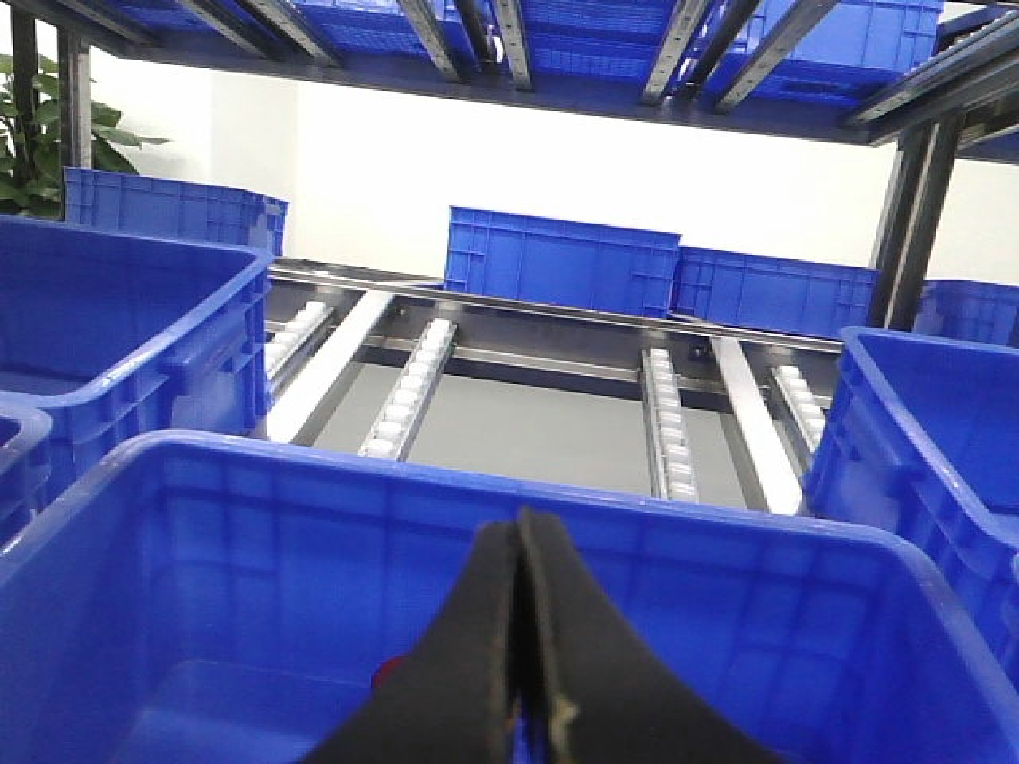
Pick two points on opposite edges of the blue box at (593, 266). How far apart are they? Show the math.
True span: about 42.4 cm
Edges: (448, 249), (672, 276)
Span in pixels = sqrt((672 - 448)^2 + (276 - 249)^2) = 226 px
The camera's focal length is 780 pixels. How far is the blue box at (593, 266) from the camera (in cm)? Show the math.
Depth = focal length * true span / span in pixels = 780 * 42.4 / 226 = 146.3 cm
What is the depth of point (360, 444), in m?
0.81
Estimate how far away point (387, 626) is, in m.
0.47
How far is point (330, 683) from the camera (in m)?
0.49
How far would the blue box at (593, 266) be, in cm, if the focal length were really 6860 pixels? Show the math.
Depth = focal length * true span / span in pixels = 6860 * 42.4 / 226 = 1287.0 cm
